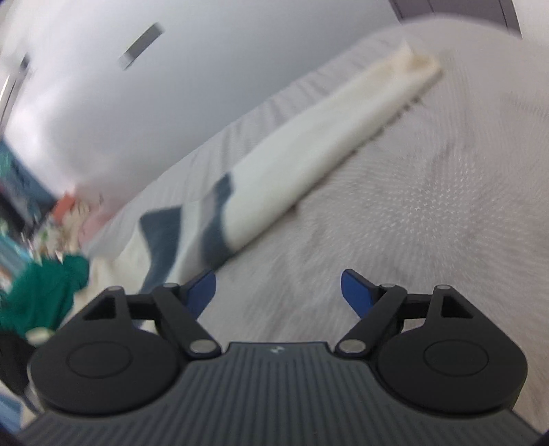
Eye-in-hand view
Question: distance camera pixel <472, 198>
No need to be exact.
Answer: 131 mm

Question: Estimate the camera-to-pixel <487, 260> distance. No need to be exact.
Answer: 104 mm

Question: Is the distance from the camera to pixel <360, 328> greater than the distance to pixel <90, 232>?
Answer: Nope

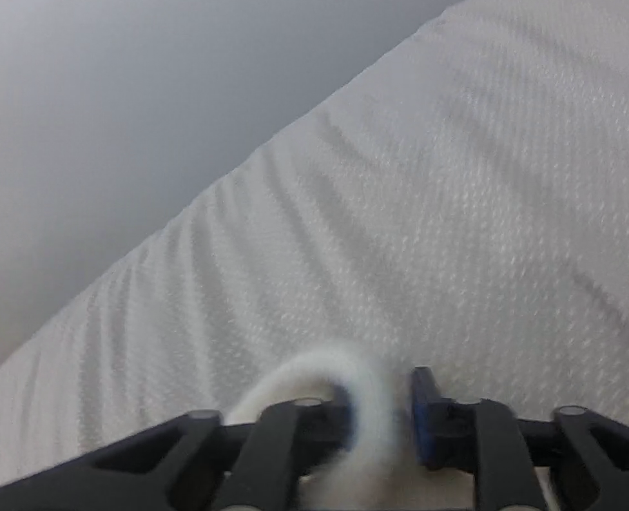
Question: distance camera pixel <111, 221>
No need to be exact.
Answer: 1207 mm

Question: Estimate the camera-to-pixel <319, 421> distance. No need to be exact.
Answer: 98 mm

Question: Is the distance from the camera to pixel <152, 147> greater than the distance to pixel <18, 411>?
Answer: Yep

